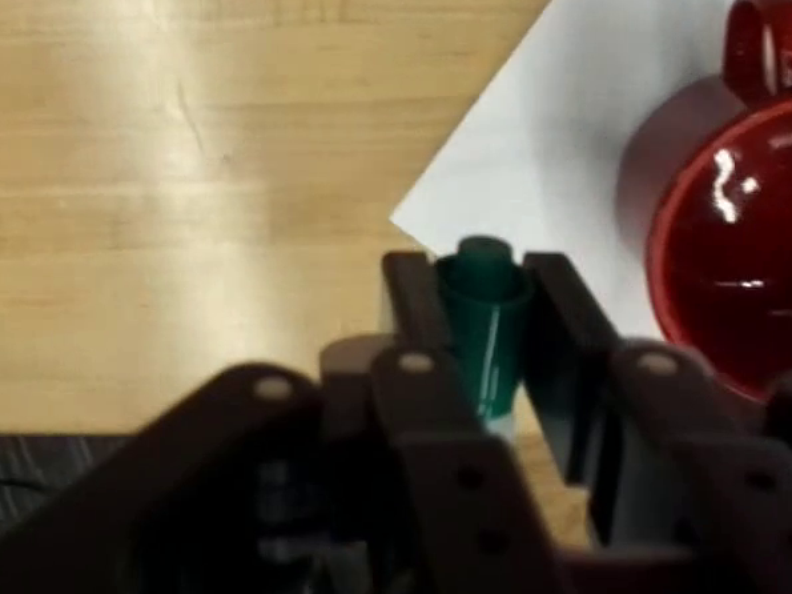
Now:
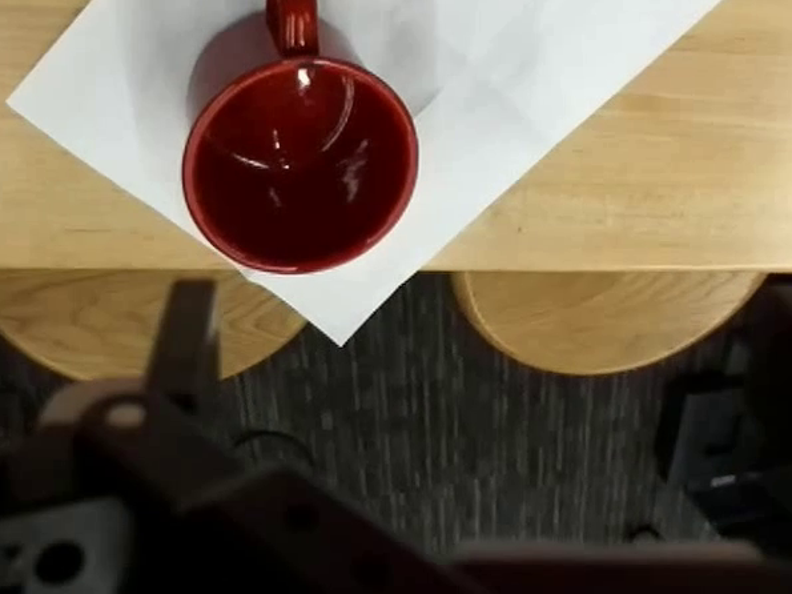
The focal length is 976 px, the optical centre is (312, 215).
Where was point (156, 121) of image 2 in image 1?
[580, 228]
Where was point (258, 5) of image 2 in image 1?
[708, 66]
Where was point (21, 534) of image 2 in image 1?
on the gripper
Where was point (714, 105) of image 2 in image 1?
out of view
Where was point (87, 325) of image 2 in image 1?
hidden
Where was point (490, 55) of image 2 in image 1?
out of view
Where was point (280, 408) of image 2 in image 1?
out of view
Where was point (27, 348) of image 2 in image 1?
hidden
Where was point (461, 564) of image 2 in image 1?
on the gripper
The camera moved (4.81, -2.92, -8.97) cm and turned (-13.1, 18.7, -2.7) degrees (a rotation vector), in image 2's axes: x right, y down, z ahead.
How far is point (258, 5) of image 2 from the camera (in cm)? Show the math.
Match in image 1: (708, 66)
Lens distortion: small
Corrected for the turn = (708, 66) rotated by (13.1, -18.7, 2.7) degrees = (393, -144)
Parallax in y = -144 - 5 = -149 px
Pixels from centre = -144 - 215 = -359 px
Depth = (focal length × move down - pixels from centre × move ahead) / parallax = (976 × (-2.92) - (-359) × (-8.97)) / (-149) = (-2849.92 - 3220.23) / (-149) = -6070.15 / (-149) = 40.7 cm
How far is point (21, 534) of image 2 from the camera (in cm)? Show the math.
Match in image 1: it moves with the camera, so can't triangulate
Estimated depth ≈ 10.7 cm
